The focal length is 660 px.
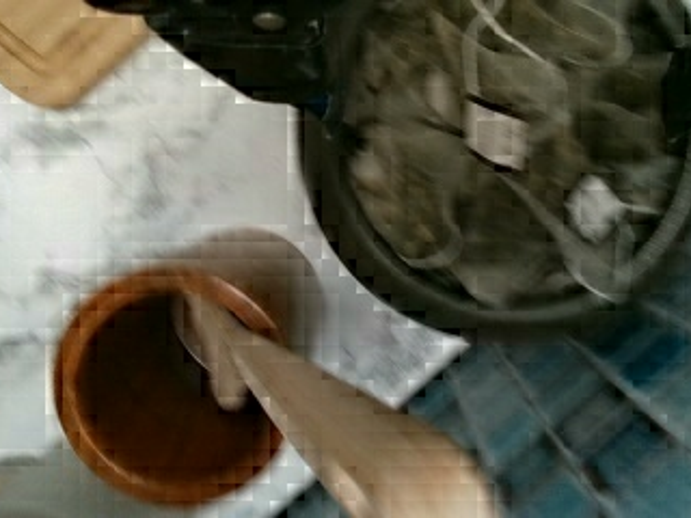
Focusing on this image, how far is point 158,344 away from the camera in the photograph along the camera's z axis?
344mm

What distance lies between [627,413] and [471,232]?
0.293 ft

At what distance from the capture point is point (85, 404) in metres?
0.256

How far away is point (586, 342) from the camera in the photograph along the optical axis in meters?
0.308

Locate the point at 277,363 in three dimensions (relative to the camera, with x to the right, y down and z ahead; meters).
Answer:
(-0.017, 0.027, 0.171)

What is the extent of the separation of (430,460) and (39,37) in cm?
35.4

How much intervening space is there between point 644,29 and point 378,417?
0.620ft

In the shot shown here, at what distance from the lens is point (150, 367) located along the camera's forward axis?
0.323 m

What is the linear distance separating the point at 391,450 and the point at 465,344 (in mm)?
313

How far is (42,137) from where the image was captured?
38.6 cm

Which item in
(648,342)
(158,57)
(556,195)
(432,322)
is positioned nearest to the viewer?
(556,195)

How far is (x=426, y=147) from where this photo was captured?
0.233m

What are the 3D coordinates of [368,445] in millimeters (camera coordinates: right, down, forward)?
(3, 27, 97)

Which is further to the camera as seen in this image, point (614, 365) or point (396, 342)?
point (396, 342)

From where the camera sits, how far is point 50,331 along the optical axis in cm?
40.2

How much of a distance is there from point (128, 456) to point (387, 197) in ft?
0.462

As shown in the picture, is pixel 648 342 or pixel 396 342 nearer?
pixel 648 342

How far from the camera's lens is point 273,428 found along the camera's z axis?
24.8 centimetres

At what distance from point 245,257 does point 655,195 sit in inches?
6.71

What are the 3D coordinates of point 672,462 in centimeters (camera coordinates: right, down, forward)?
(10.2, 6.4, 20.6)

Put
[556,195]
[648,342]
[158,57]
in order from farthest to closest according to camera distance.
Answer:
[158,57] → [648,342] → [556,195]

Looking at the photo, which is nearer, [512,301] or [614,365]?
[512,301]

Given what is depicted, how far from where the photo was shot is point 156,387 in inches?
12.53
